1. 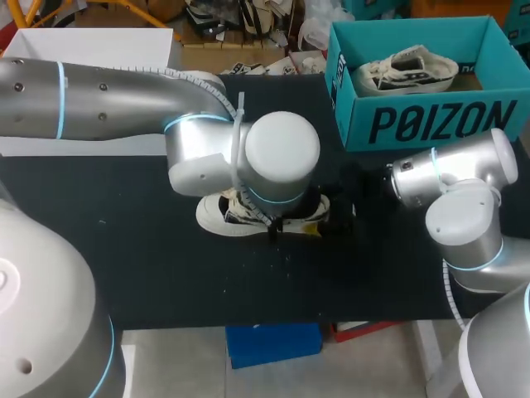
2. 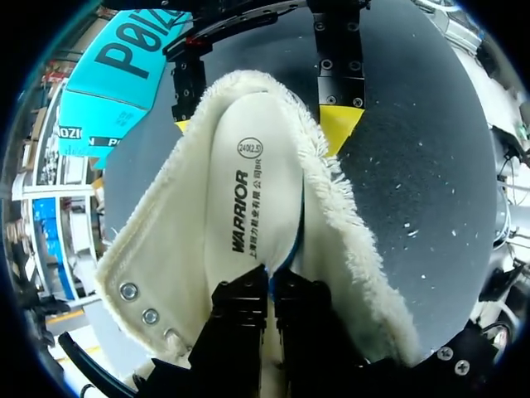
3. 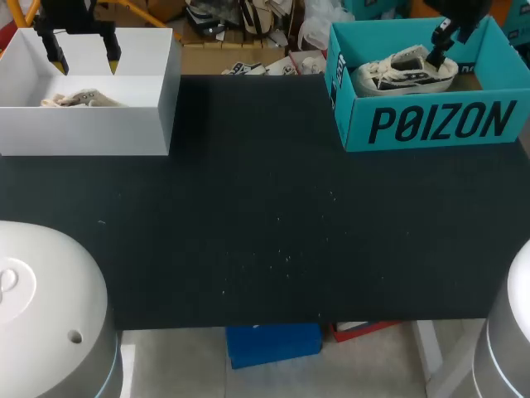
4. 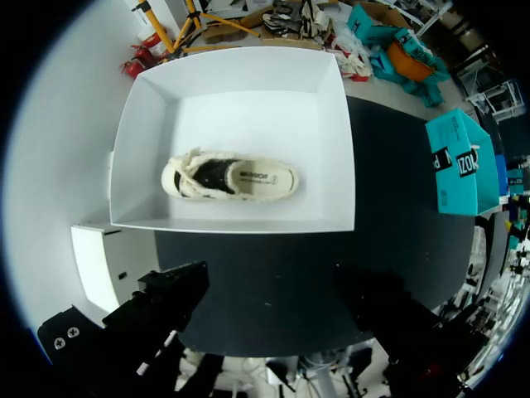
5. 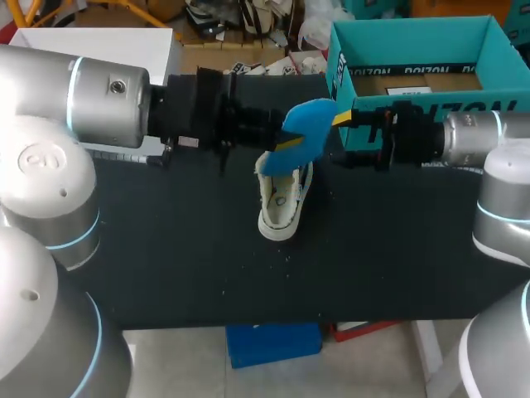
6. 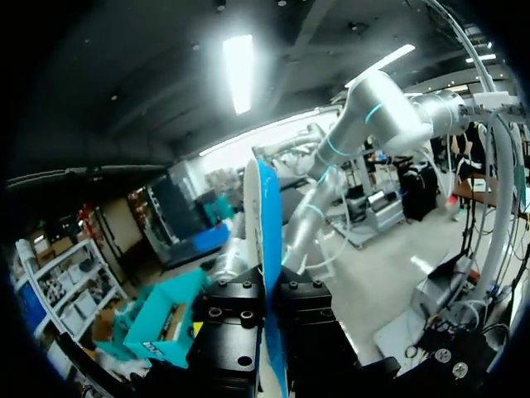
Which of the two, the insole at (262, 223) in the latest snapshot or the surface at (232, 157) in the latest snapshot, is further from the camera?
the surface at (232, 157) in the latest snapshot
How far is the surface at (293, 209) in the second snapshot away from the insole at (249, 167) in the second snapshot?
3.3 centimetres
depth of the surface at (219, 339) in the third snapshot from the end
34.8 centimetres
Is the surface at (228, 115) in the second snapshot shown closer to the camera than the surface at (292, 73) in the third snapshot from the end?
yes
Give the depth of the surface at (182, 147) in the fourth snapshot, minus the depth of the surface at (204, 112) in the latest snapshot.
-320.4 centimetres
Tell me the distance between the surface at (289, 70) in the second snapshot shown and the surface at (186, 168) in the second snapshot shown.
10.6 centimetres
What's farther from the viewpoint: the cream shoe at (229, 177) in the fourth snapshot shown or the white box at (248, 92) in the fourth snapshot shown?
the white box
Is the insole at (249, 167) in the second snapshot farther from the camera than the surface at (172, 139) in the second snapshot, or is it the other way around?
the surface at (172, 139) in the second snapshot
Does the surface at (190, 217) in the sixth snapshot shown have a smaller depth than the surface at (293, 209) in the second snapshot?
no
